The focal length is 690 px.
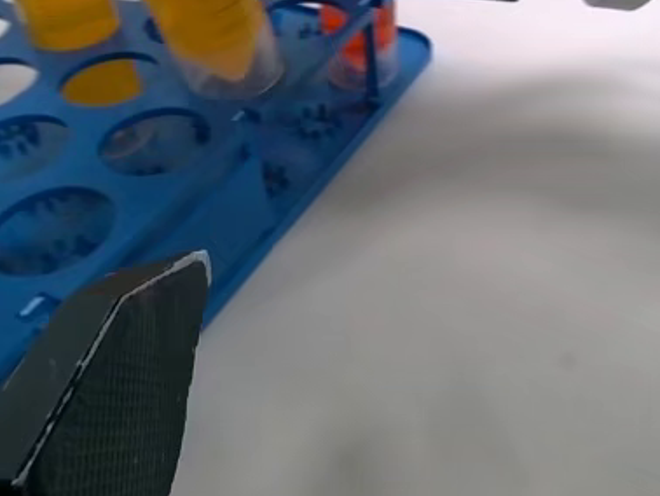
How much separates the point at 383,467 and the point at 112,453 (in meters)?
0.096

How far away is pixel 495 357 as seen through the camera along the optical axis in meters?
0.174

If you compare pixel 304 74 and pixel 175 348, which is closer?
pixel 175 348

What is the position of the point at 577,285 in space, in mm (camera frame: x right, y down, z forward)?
(68, 10, 186)

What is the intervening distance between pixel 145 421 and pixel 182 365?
1.4 centimetres

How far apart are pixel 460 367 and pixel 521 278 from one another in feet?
0.114

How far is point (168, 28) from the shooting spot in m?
0.180

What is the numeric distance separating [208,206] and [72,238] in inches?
1.28

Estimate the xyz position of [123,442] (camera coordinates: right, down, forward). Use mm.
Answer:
(-21, 20, 74)

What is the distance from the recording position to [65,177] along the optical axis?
168 millimetres

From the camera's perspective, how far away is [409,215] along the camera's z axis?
0.214 metres

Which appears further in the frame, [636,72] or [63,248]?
[636,72]

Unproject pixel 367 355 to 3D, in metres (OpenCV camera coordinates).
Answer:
(0.010, 0.027, 0.179)

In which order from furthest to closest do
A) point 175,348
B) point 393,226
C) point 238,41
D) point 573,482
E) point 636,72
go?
point 636,72
point 393,226
point 238,41
point 573,482
point 175,348

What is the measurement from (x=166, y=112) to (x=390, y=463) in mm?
105

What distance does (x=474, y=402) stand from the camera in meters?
0.166

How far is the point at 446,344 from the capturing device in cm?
17.8

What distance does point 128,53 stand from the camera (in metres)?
0.208

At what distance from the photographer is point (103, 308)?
7.6 centimetres

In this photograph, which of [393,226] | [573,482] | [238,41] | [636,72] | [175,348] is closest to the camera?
[175,348]

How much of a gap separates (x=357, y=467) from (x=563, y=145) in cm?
13.1

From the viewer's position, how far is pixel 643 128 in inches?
8.99

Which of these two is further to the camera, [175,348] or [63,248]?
[63,248]
